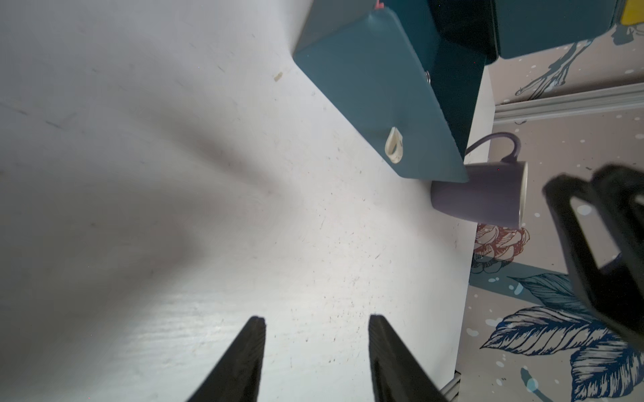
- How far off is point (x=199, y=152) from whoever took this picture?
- 4.4 inches.
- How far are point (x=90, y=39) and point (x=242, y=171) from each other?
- 2.9 inches.
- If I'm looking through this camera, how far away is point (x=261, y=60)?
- 5.2 inches.
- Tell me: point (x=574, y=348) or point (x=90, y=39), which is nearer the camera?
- Point (x=90, y=39).
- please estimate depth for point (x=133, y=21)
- 3.6 inches.
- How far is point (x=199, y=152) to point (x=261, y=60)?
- 2.5 inches.
